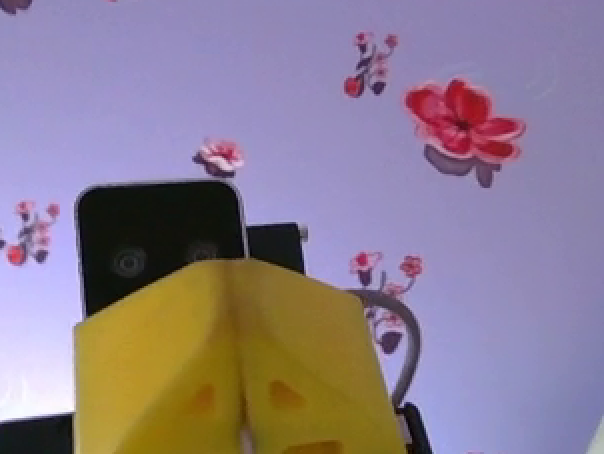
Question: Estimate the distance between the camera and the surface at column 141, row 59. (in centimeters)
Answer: The surface at column 141, row 59 sits about 77.5 cm away.

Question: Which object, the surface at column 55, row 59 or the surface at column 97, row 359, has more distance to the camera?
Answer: The surface at column 55, row 59.

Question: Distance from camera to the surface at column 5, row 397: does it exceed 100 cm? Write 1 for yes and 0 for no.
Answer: 0

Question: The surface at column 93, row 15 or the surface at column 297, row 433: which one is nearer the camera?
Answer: The surface at column 297, row 433, I think.

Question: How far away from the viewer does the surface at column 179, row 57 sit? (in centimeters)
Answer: Its depth is about 77.2 cm.

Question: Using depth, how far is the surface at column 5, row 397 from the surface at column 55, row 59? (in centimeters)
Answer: Just about 32.4 cm.

